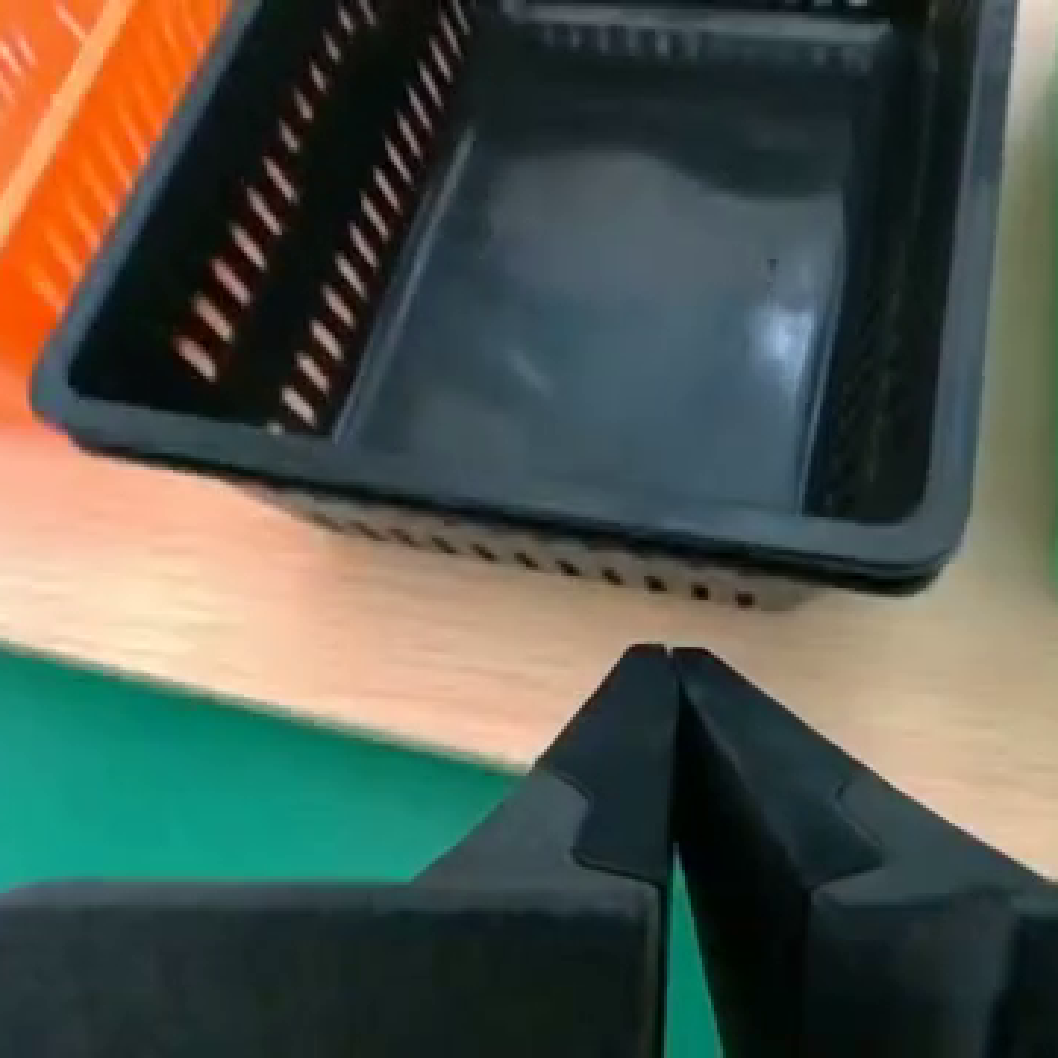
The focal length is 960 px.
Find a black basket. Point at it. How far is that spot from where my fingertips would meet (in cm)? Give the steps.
Where the fingertips would meet: pixel (669, 705), depth ≈ 11.0 cm
Black basket: pixel (536, 292), depth ≈ 19.0 cm
Ahead = object depth - fingertip depth = 19.0 - 11.0 = 8.0 cm
Right of the fingertips ≈ -1.9 cm
Down from the fingertips ≈ -6.8 cm
Total distance = √(ahead² + right² + down²) = √(8.0² + (-1.9)² + (-6.8)²) = 10.7 cm
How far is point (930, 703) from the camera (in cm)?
15.1
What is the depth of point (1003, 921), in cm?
3.6
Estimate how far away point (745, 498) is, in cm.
16.6
